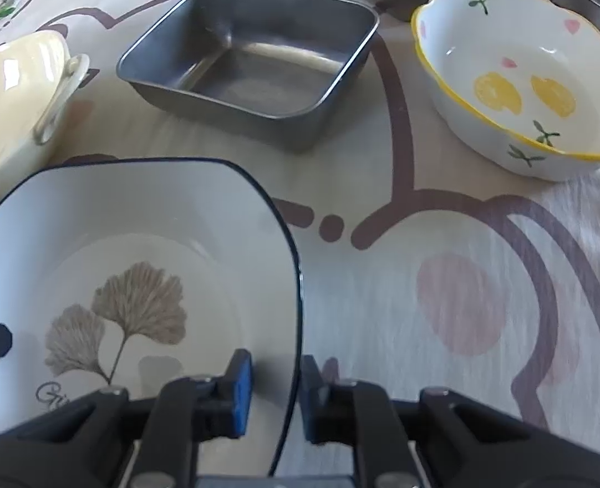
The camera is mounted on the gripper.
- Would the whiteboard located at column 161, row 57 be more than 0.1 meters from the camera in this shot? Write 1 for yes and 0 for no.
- No whiteboard in view, so I can't say.
